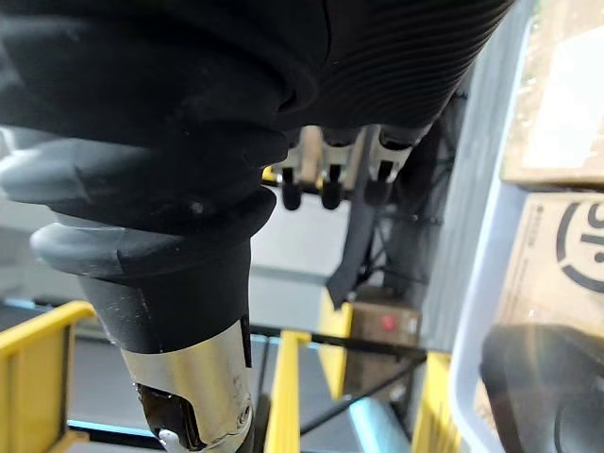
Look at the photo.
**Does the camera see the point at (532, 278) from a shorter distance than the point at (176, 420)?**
No.

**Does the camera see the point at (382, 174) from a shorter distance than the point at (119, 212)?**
No.

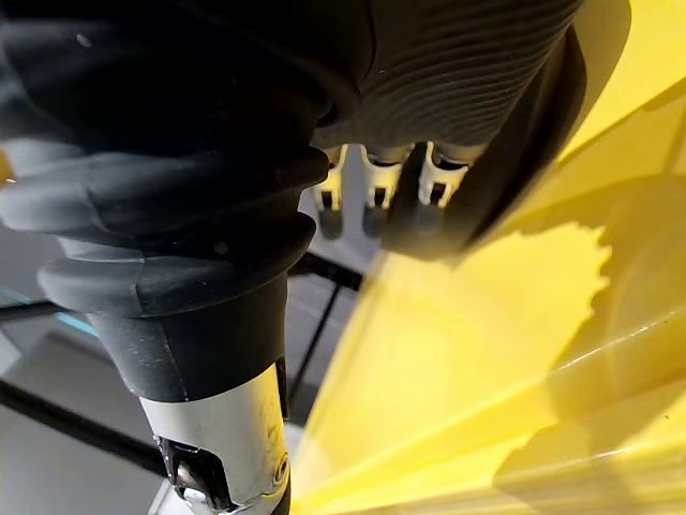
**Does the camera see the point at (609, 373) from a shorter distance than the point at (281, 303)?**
No.

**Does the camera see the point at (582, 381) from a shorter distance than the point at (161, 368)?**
No.

